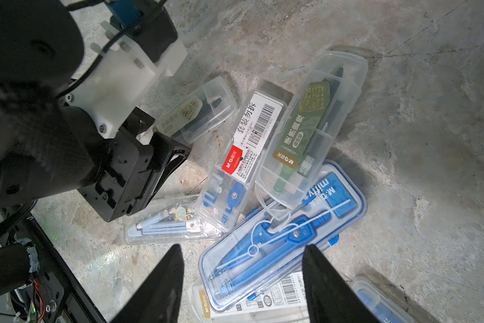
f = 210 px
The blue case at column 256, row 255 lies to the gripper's right.
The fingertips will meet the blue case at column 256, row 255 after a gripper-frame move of 1.5 cm to the right, 8.6 cm down and 6.3 cm forward.
